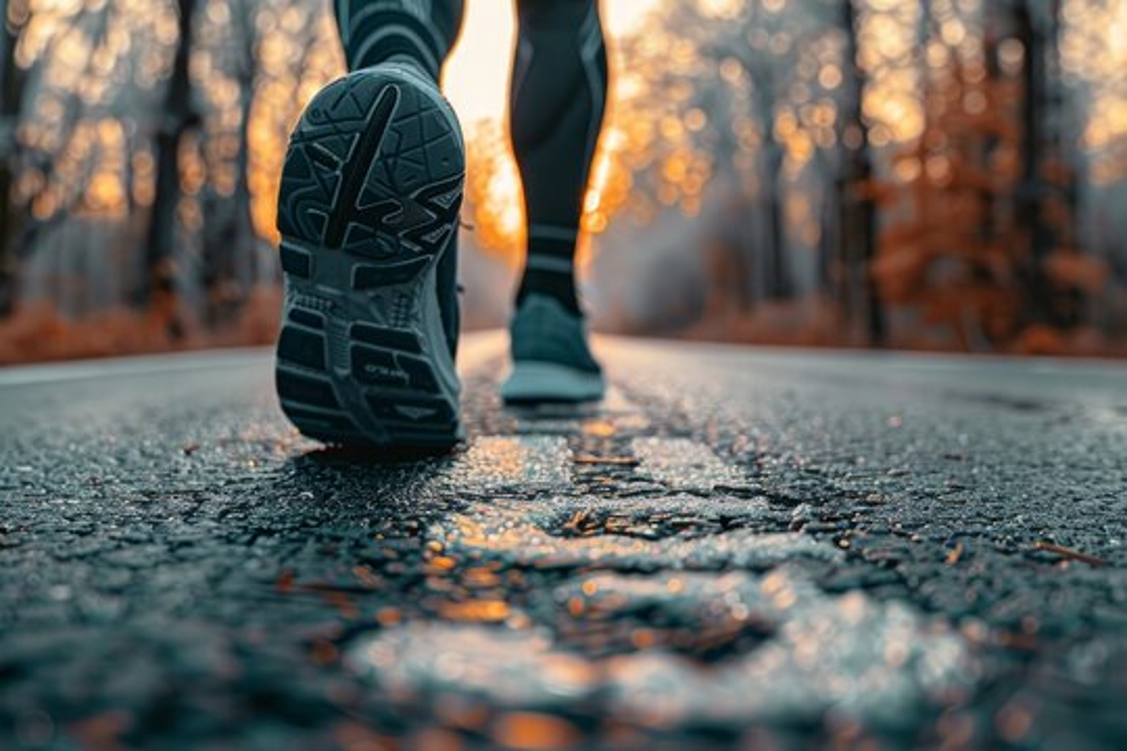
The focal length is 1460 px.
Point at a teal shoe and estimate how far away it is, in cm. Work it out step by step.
Pixel: (552, 355)
Opposite edges: (531, 295), (566, 401)
Span in the image = √((566 - 531)² + (401 - 295)²) = 112 px
Physical span ≈ 11.0 cm
Distance from the camera = focal length × physical span / span in the image = 1460 × 11.0 / 112 = 143.4 cm
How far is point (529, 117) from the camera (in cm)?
142.4
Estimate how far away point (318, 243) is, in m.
1.011
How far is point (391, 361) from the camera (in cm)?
103.4
